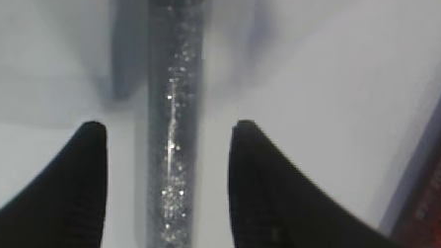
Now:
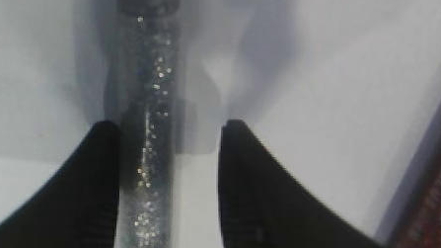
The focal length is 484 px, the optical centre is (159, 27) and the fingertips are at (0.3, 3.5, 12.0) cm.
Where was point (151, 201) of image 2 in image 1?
[175, 175]
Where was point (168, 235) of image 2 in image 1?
[190, 209]
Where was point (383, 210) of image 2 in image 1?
[391, 193]
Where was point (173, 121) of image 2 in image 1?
[198, 98]
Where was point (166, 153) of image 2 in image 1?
[191, 131]
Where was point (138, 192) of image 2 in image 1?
[164, 166]
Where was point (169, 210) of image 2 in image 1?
[192, 185]
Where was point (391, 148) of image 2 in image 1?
[397, 134]
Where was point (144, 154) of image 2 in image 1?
[170, 131]
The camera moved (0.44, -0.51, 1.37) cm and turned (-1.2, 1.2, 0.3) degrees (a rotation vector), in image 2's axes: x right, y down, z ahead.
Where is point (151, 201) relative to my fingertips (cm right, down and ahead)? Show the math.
In image 1: (175, 175)
Lens distortion: small
Corrected for the turn = (175, 175) rotated by (1.2, -1.2, -0.3) degrees = (166, 164)
Disparity in y = 164 − 201 = -37 px
Pixels from centre = 164 − 27 = 137 px
Depth = (focal length × move down − pixels from centre × move ahead) ÷ disparity = (484 × (-0.51) − 137 × 1.37) ÷ (-37) = (-246.84 − 187.69) ÷ (-37) = -434.53 ÷ (-37) = 11.7 cm
Right of the camera = (x − centre x) × depth ÷ focal length = (151 − 159) × 11.7 ÷ 484 = -0.2 cm
Down from the camera = (y − centre y) × depth ÷ focal length = (201 − 27) × 11.7 ÷ 484 = 4.2 cm
Offset = (right, down, depth) − fingertips = (-0.2, 4.2, 11.7) − (0.3, 3.5, 12.0) = (-0.5, 0.7, -0.3) cm
Between the fingers? yes
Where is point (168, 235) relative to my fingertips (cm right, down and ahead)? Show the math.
In image 1: (190, 209)
Lens distortion: small
Corrected for the turn = (190, 209) rotated by (1.2, -1.2, -0.3) degrees = (181, 197)
Disparity in y = 197 − 235 = -38 px
Pixels from centre = 197 − 27 = 170 px
Depth = (focal length × move down − pixels from centre × move ahead) ÷ disparity = (484 × (-0.51) − 170 × 1.37) ÷ (-38) = (-246.84 − 232.9) ÷ (-38) = -479.74 ÷ (-38) = 12.6 cm
Right of the camera = (x − centre x) × depth ÷ focal length = (168 − 159) × 12.6 ÷ 484 = 0.2 cm
Down from the camera = (y − centre y) × depth ÷ focal length = (235 − 27) × 12.6 ÷ 484 = 5.4 cm
Offset = (right, down, depth) − fingertips = (0.2, 5.4, 12.6) − (0.3, 3.5, 12.0) = (-0.1, 1.9, 0.6) cm
Between the fingers? no
